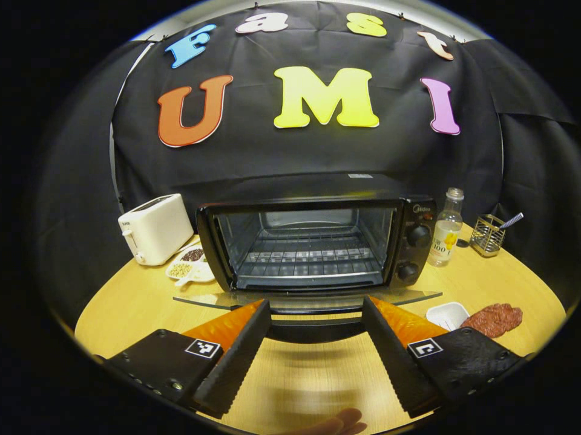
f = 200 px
Q1. How far does the oven at (321, 241) lie from the point of view of this shot? Round it. Answer in a sentence.
A1. Its depth is about 0.40 m.

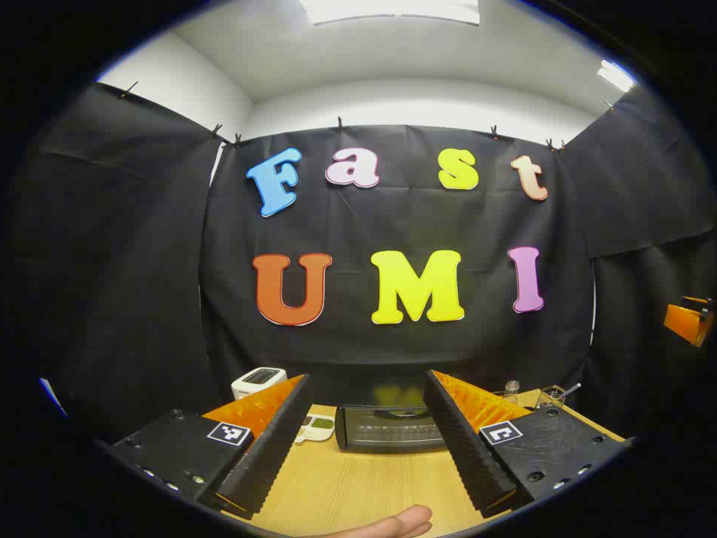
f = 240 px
Q2. How far does the spot at pixel (374, 153) lie from the point of view of this shot? Round it. Answer in a sentence.
A2. Its depth is about 0.93 m.

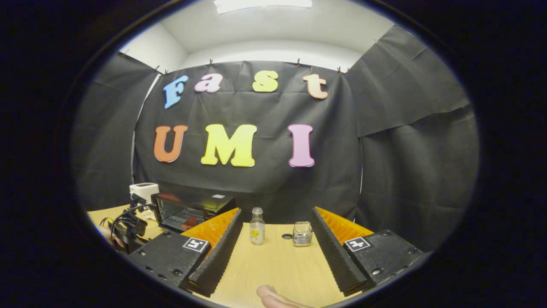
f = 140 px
Q3. How far does the spot at pixel (292, 158) lie from the point of view of this shot? Round it. Answer in a sentence.
A3. Its depth is about 0.84 m.

